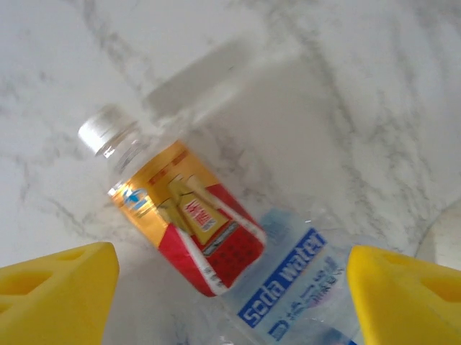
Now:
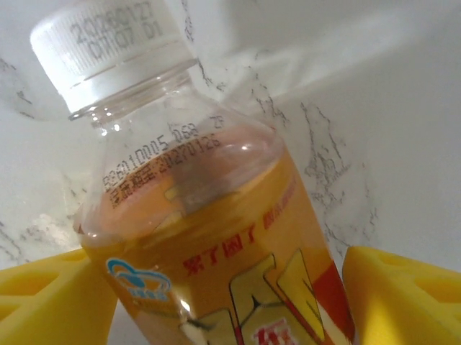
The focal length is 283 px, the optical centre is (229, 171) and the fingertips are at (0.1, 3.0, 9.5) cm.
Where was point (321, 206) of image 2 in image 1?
[236, 174]
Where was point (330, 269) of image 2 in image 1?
[218, 185]
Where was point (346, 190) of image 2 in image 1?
[248, 163]
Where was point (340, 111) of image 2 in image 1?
[227, 124]
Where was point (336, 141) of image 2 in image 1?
[232, 138]
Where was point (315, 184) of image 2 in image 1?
[227, 163]
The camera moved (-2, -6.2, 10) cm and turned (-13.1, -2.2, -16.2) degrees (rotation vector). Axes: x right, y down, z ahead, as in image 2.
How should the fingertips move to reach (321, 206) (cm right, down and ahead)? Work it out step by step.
In image 1: (236, 174)
Lens distortion: small
With the camera's turn undone = (236, 174) rotated by (13.1, 2.2, 16.2) degrees = (255, 113)
Disparity in y = 113 - 206 = -93 px
Pixels from centre = 113 - 171 = -58 px
Depth = (focal length * move down - pixels from centre * move ahead) / disparity = (283 * (-6.2) - (-58) * 10) / (-93) = (-1754.6 - (-580)) / (-93) = -1174.6 / (-93) = 12.6 cm
Right of the camera = (x - centre x) * depth / focal length = (321 - 229) * 12.6 / 283 = 4.1 cm
Down from the camera = (y - centre y) * depth / focal length = (206 - 171) * 12.6 / 283 = 1.6 cm
Offset = (right, down, depth) - fingertips = (4.1, 1.6, 12.6) - (0.1, 3.0, 9.5) = (4.0, -1.4, 3.1) cm
Between the fingers? no
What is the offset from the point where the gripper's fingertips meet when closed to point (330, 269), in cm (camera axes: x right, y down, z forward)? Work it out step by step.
In image 1: (218, 185)
Lens distortion: small
With the camera's turn undone = (218, 185) rotated by (13.1, 2.2, 16.2) degrees = (234, 118)
Disparity in y = 118 - 269 = -151 px
Pixels from centre = 118 - 171 = -53 px
Depth = (focal length * move down - pixels from centre * move ahead) / disparity = (283 * (-6.2) - (-53) * 10) / (-151) = (-1754.6 - (-530)) / (-151) = -1224.6 / (-151) = 8.1 cm
Right of the camera = (x - centre x) * depth / focal length = (330 - 229) * 8.1 / 283 = 2.9 cm
Down from the camera = (y - centre y) * depth / focal length = (269 - 171) * 8.1 / 283 = 2.8 cm
Offset = (right, down, depth) - fingertips = (2.9, 2.8, 8.1) - (0.1, 3.0, 9.5) = (2.8, -0.2, -1.4) cm
Between the fingers? maybe
